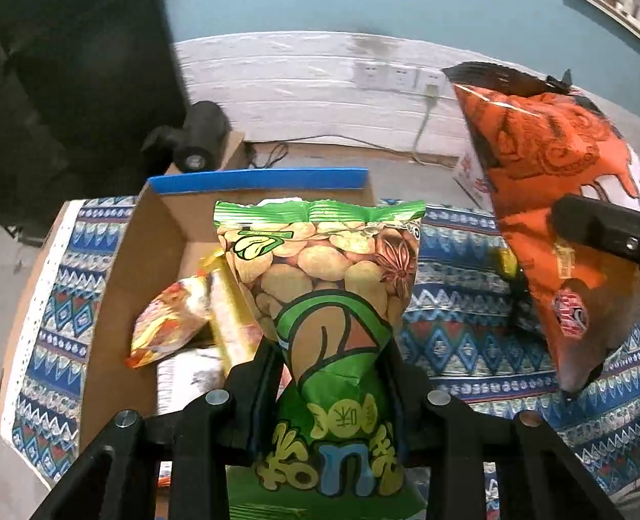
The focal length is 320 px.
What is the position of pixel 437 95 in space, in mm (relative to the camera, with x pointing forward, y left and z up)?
(761, -332, 469)

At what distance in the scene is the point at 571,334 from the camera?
113 millimetres

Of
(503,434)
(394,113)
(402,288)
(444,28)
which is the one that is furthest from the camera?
(394,113)

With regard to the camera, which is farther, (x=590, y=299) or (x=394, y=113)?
(x=394, y=113)

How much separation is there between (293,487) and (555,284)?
0.13 m

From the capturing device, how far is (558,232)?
0.332 ft

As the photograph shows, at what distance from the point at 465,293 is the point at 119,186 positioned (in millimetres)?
730

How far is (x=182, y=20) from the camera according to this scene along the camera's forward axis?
23.32 inches

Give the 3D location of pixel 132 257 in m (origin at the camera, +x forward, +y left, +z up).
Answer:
(0.257, 0.175, 0.002)

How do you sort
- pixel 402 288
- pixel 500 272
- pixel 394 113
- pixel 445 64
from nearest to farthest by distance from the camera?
pixel 402 288
pixel 500 272
pixel 445 64
pixel 394 113

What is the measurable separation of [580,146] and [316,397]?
124 millimetres

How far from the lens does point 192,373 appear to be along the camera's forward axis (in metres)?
0.25

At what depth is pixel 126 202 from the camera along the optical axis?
0.39 meters

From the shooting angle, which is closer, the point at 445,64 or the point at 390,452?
the point at 390,452

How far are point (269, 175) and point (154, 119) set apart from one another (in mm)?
626

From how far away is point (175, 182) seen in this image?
0.28m

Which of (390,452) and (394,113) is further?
(394,113)

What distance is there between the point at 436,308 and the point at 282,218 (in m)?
0.24

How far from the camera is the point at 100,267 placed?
354mm

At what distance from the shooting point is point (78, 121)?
1.393 feet

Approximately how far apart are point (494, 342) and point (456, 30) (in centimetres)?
74.6

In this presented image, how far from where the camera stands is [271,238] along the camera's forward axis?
103 mm

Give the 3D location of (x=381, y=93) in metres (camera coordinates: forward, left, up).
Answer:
(0.783, -0.172, 0.469)
